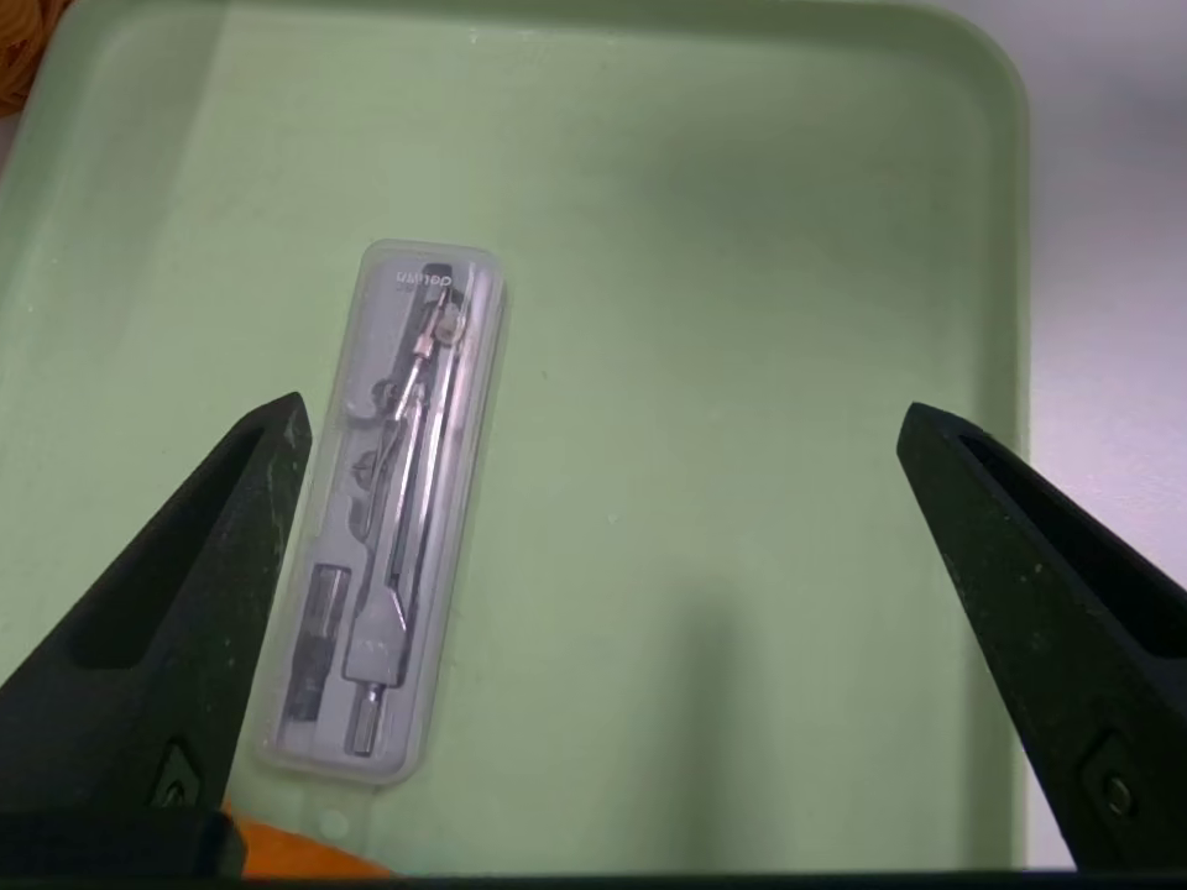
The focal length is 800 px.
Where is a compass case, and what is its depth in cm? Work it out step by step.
Location: (401, 513)
Edge pixels: (329, 771), (452, 246)
Apparent size = sqrt((452 - 329)^2 + (771 - 246)^2) = 539 px
True size ≈ 12.8 cm
Distance = focal length * true size / apparent size = 800 * 12.8 / 539 = 19.0 cm
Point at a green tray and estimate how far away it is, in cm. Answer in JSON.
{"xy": [747, 247], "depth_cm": 20.6}
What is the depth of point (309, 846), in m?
0.163
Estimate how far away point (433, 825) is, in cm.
17.6
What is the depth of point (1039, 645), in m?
0.089
